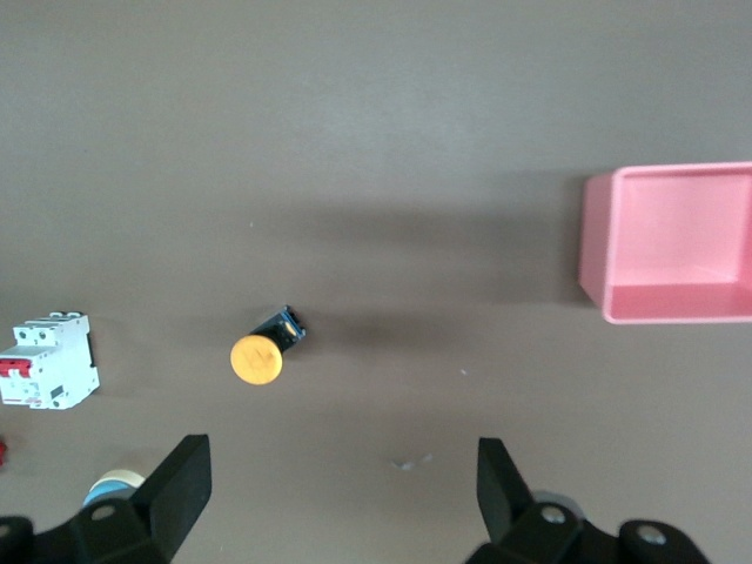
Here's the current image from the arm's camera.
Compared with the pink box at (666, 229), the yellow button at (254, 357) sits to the left in the photo.
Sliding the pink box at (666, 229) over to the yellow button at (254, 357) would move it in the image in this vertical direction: down.
